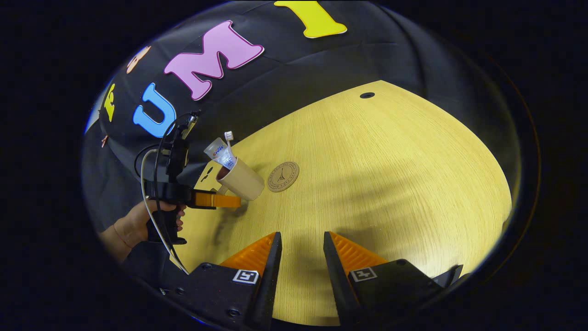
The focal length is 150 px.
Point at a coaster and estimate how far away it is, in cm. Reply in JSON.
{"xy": [285, 174], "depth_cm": 34.4}
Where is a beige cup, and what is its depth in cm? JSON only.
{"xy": [241, 180], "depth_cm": 31.5}
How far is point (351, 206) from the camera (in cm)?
20.3
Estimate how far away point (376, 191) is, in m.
0.20
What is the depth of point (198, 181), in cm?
75.6
